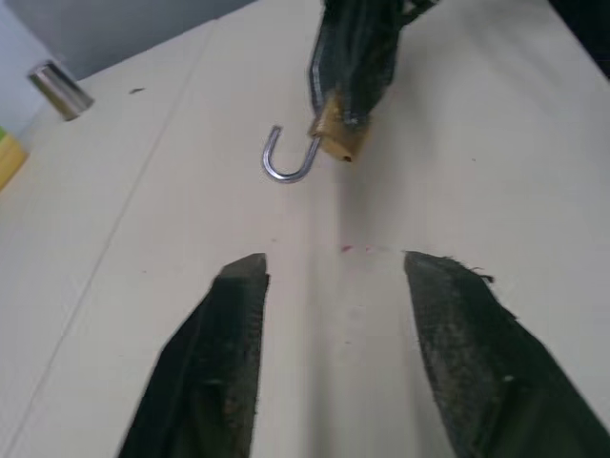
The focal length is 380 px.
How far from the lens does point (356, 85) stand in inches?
5.29

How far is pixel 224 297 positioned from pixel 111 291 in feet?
0.865

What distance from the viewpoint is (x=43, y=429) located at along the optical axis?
0.791ft

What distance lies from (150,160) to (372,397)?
1.140 feet

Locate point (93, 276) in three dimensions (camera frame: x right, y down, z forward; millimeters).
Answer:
(-184, 38, 322)

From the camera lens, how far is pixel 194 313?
0.241 feet

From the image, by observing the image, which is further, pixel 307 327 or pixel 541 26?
pixel 541 26

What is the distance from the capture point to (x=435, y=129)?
246 mm

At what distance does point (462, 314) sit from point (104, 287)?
0.306m

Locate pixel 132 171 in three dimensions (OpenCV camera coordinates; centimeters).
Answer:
(-19.0, -6.7, 41.0)

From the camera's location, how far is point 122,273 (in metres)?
0.306

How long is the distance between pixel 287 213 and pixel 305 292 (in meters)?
0.067

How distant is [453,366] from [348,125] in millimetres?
92

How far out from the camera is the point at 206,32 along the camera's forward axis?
598mm

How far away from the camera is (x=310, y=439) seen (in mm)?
167

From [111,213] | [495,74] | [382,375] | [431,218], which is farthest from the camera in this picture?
[111,213]

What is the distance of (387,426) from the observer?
156 mm

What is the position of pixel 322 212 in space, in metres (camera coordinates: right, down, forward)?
(0.011, -0.013, 0.246)

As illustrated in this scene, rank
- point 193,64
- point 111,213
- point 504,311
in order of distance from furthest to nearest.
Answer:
1. point 193,64
2. point 111,213
3. point 504,311

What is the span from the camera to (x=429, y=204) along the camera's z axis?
214 mm

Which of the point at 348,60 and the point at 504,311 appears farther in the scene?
the point at 348,60

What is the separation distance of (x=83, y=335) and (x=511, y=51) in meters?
0.376
